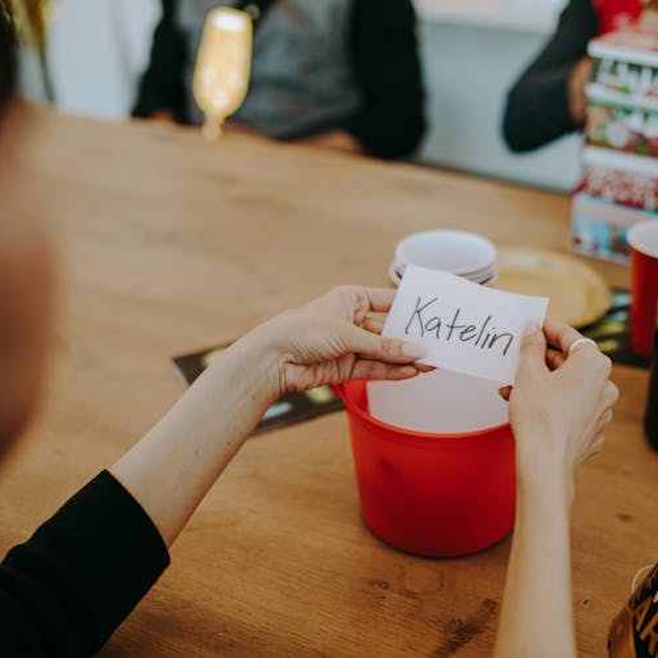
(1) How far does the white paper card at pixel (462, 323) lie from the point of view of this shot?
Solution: 918 millimeters.
